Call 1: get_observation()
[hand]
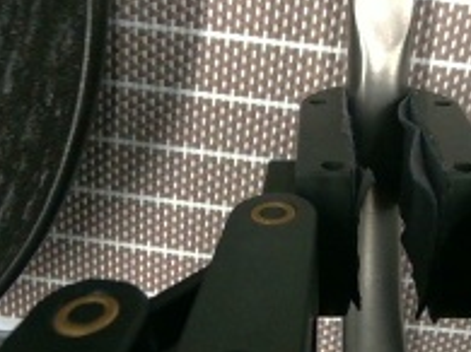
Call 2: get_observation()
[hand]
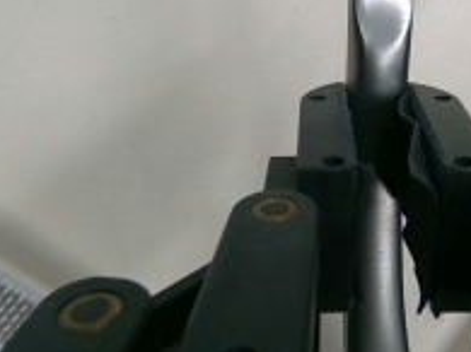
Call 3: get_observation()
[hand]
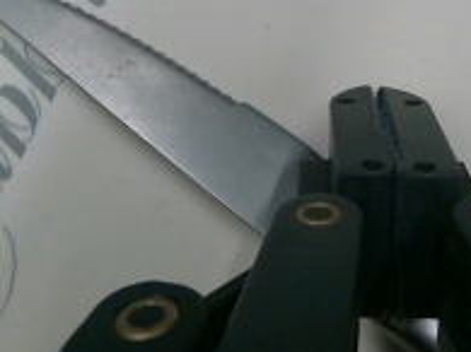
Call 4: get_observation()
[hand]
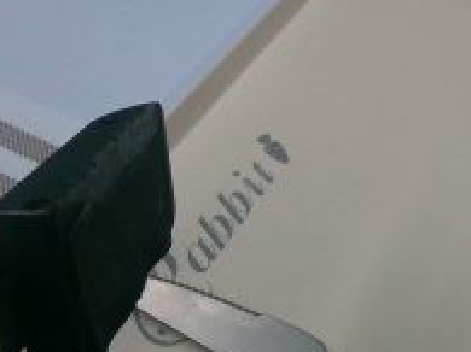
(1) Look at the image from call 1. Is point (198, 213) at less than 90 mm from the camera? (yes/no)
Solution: no
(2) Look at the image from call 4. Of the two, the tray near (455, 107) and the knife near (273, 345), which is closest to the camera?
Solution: the knife
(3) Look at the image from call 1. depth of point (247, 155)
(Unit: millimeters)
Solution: 118 mm
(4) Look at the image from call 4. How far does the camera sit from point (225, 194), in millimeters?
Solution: 233 mm
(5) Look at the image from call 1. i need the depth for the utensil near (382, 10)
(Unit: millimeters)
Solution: 89 mm
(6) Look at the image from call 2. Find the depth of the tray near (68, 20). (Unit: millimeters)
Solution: 132 mm
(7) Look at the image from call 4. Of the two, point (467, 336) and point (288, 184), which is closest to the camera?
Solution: point (467, 336)
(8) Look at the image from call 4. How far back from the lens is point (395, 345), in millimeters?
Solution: 183 mm
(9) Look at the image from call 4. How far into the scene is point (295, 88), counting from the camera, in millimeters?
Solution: 268 mm
